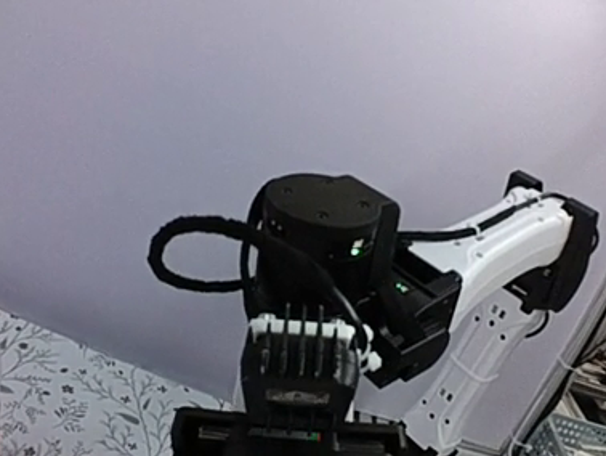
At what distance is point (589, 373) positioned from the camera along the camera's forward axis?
125.7cm

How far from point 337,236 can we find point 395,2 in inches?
20.01

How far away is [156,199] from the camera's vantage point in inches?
29.27

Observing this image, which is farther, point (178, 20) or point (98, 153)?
point (98, 153)

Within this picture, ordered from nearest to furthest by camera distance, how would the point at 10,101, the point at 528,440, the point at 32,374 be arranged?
the point at 32,374 < the point at 10,101 < the point at 528,440

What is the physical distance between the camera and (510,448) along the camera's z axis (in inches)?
32.10

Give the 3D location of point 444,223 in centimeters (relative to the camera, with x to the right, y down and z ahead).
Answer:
(19.2, -0.6, 72.6)

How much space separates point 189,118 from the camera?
27.90 inches

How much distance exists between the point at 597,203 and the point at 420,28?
34.8 centimetres

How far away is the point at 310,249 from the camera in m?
0.245

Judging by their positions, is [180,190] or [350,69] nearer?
[350,69]

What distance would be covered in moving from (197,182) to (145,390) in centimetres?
29.6

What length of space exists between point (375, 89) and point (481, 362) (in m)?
0.362

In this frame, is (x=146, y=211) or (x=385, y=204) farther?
(x=146, y=211)

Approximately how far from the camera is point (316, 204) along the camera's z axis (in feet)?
0.845

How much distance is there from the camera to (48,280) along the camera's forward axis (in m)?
0.793

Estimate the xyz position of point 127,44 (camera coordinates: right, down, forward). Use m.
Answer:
(-0.236, -0.248, 0.685)

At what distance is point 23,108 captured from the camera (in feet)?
2.357

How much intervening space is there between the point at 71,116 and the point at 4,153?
0.133 metres

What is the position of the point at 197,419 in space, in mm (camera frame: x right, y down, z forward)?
(-45, 81, 220)

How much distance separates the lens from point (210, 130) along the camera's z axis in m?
0.712

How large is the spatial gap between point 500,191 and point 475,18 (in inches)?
9.17

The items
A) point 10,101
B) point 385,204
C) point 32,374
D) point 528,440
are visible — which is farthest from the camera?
point 528,440
